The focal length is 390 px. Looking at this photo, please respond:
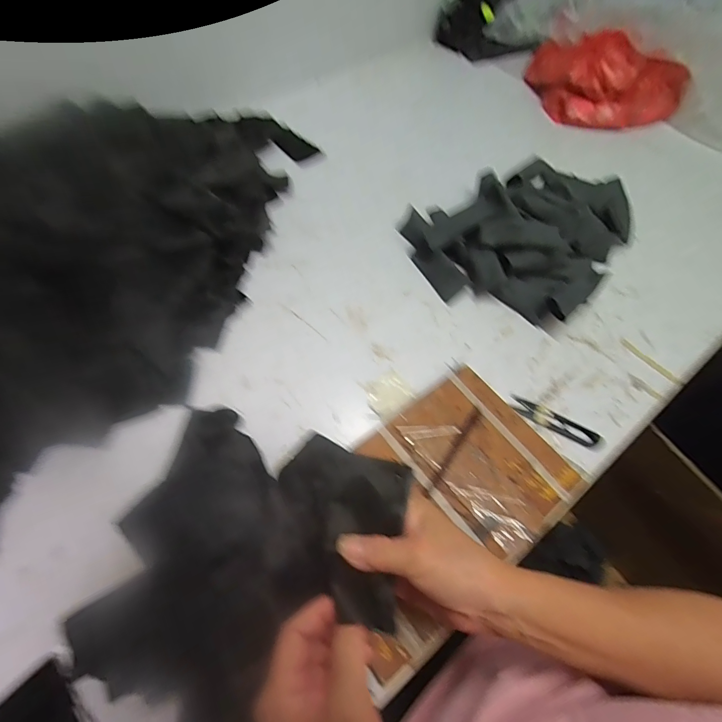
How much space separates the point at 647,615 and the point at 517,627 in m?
0.084

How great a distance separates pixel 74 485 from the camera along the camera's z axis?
405 millimetres

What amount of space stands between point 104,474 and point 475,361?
43.8 cm

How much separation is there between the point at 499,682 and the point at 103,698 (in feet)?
1.060

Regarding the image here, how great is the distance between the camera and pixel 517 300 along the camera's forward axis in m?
0.525

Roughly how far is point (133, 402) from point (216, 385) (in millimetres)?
91

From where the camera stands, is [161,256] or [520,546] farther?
[161,256]

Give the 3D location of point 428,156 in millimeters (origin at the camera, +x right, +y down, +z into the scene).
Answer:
(122, -368, 697)

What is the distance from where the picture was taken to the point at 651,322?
52.0 centimetres

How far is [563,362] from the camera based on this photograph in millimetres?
491

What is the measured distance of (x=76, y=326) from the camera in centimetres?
41.9

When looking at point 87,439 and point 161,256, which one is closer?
point 87,439

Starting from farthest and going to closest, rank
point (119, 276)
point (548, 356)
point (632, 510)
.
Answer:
1. point (632, 510)
2. point (548, 356)
3. point (119, 276)

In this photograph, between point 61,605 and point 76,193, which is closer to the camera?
point 61,605

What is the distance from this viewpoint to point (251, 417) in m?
0.444

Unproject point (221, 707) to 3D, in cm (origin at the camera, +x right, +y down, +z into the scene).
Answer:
(-10.8, 26.7, 29.9)

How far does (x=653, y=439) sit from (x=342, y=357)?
25.70 inches

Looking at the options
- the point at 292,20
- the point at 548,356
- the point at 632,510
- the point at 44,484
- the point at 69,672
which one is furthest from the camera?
the point at 632,510

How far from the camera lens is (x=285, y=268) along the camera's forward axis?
0.559m

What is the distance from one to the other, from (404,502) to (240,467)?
0.180 meters

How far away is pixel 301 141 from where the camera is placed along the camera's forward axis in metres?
0.713

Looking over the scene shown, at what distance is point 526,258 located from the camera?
0.514 m

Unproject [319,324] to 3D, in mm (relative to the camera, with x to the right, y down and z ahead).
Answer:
(-55, -48, 512)
